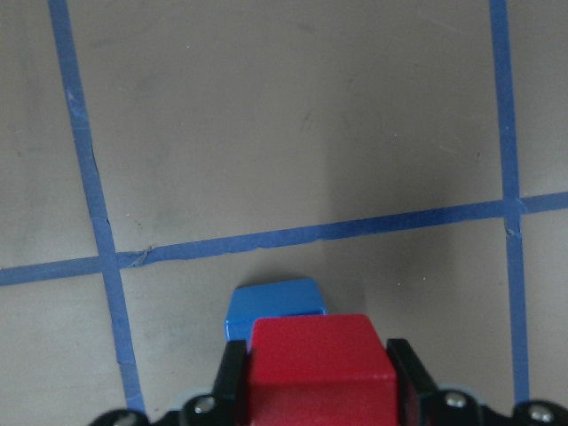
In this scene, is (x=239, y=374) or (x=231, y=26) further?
(x=231, y=26)

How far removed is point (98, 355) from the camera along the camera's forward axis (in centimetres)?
24.4

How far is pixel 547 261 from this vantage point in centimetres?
24.6

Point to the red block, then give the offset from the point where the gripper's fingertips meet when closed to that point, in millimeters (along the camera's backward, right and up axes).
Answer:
[321, 359], offset (19, 0, 7)

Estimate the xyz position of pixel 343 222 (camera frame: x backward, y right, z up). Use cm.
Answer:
(-23.9, 3.4, -0.5)

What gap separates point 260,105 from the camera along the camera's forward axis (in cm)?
22.9

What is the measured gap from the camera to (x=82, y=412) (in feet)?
0.815

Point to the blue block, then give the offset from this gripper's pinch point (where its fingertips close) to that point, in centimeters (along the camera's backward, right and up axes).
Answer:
(272, 307), offset (-4.3, -1.8, 1.1)

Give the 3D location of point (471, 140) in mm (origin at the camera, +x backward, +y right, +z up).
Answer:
(-235, 106, 41)

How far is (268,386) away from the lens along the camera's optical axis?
0.129 metres

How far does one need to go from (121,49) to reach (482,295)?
0.250 m

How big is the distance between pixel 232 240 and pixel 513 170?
167 millimetres

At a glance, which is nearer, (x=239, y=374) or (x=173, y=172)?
(x=239, y=374)

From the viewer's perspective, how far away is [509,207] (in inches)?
9.49

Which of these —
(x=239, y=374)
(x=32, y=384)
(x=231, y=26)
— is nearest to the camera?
(x=239, y=374)

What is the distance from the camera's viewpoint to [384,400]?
13.0 centimetres

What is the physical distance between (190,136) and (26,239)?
111 mm

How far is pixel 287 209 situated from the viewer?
23.7 cm

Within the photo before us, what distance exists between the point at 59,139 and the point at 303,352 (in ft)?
0.586
